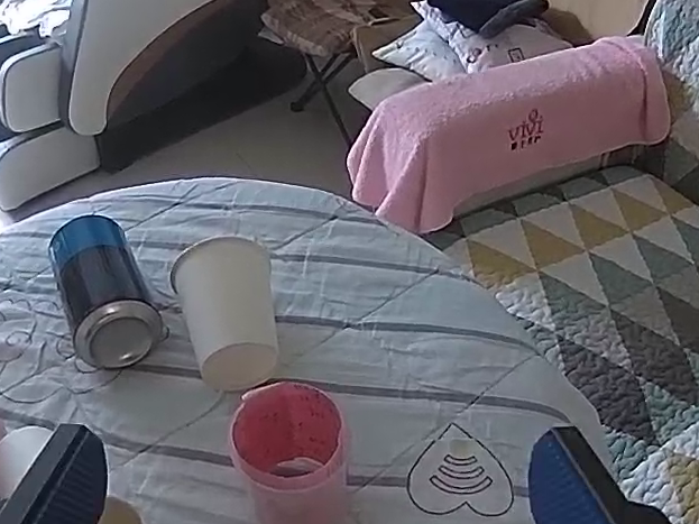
**Question:** If a cursor that belongs on the blue canister sat on the white paper cup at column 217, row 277 instead, which way would it be off, left or right?
**Answer:** Right

**Question:** If a divider were set up midway between the blue canister and the white paper cup, which compartment would the white paper cup end up in, from the camera's view: right or left?
**Answer:** Right

